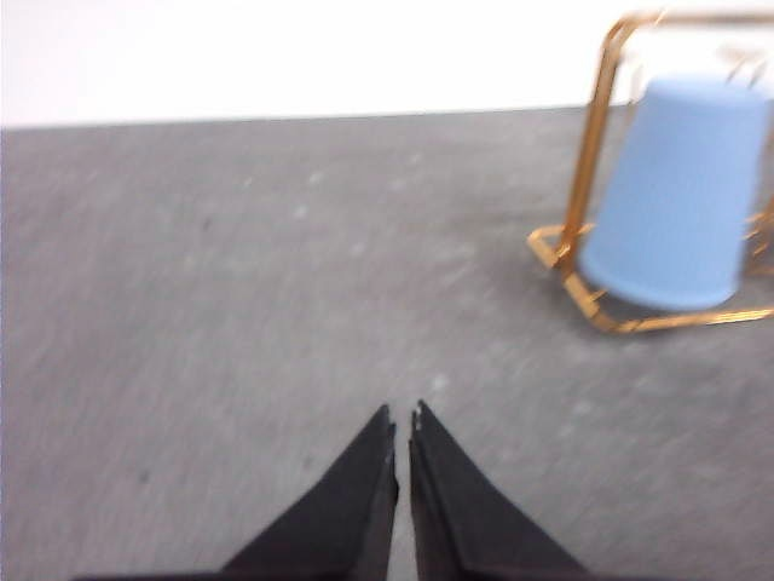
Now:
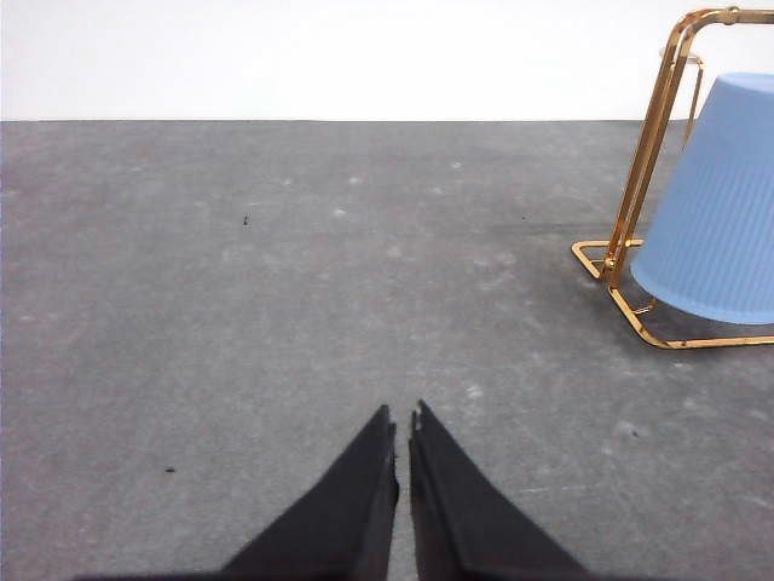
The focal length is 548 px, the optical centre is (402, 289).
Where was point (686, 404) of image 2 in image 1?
[638, 384]
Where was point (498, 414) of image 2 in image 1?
[463, 403]
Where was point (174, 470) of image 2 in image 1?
[150, 477]
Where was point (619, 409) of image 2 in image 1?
[577, 392]
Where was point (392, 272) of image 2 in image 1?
[356, 270]
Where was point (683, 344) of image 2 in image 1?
[636, 326]
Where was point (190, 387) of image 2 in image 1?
[160, 395]
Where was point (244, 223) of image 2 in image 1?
[206, 227]
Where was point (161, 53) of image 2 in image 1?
[111, 56]
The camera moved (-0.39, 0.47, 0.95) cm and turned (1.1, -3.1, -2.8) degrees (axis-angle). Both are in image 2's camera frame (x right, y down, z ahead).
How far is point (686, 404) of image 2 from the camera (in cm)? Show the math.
In image 1: (638, 384)
Lens distortion: small
With the camera's turn undone = (638, 384) rotated by (-1.1, 3.1, 2.8) degrees = (670, 410)
Parallax in x = 670 - 686 = -16 px
Pixels from centre = 670 - 402 = 268 px
Depth = (focal length × move right - pixels from centre × move ahead) / parallax = (548 × (-0.39) - 268 × 0.95) / (-16) = (-213.72 - 254.6) / (-16) = -468.32 / (-16) = 29.3 cm
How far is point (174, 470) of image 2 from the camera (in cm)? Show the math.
In image 1: (150, 477)
Lens distortion: small
With the camera's turn undone = (150, 477) rotated by (-1.1, 3.1, 2.8) degrees = (175, 473)
Parallax in y = 473 - 470 = 3 px, too small to triangulate
Depth ≈ 24.4 cm
